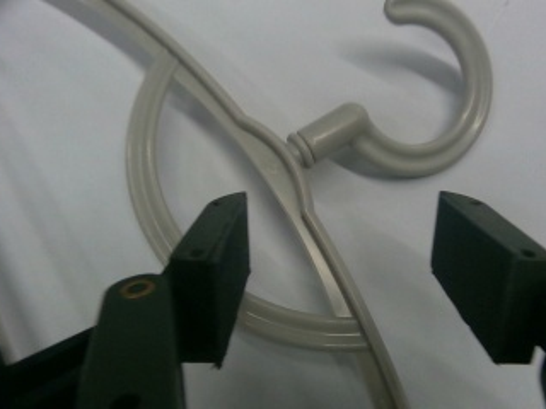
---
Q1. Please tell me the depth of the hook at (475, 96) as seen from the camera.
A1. Around 0.142 m

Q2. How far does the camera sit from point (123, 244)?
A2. Around 0.142 m

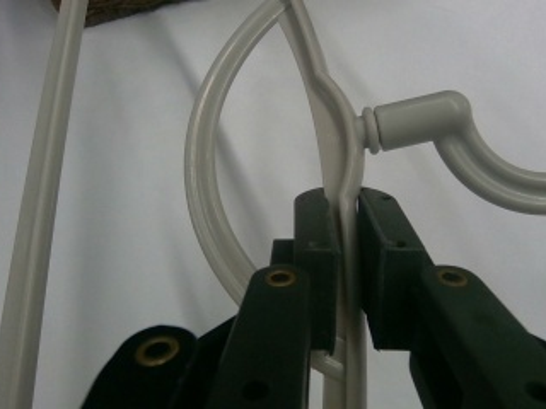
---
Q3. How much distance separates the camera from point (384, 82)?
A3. Around 0.266 m

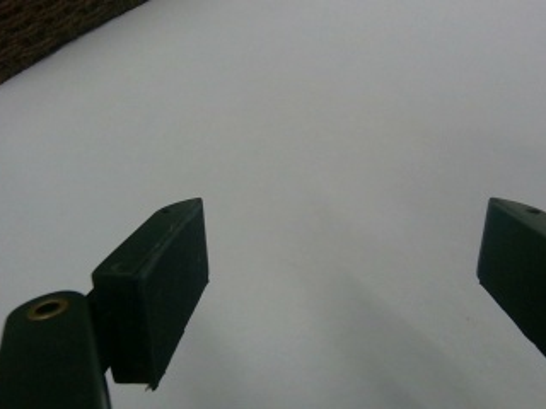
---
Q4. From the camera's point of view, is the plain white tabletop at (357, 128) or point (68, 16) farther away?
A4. Point (68, 16)

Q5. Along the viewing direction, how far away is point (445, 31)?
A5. Around 0.243 m

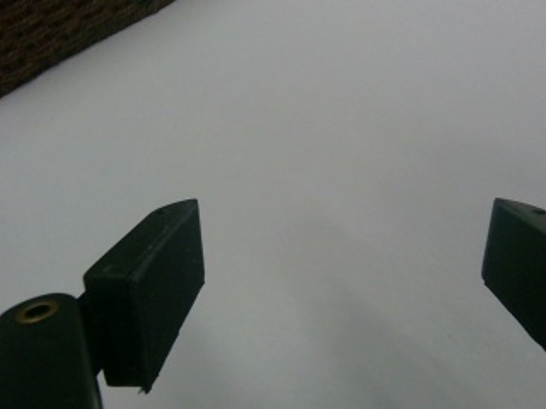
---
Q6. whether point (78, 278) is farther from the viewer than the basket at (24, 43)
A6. No

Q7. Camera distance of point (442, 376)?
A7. Around 0.148 m

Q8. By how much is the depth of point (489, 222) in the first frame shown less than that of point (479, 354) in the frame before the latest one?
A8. 0.067 m

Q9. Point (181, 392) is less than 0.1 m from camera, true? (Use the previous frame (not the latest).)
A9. No

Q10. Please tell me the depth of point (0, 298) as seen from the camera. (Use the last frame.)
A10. Around 0.222 m

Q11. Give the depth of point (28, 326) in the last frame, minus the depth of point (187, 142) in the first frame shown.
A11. -0.086 m

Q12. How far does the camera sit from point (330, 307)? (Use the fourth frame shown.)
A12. Around 0.175 m

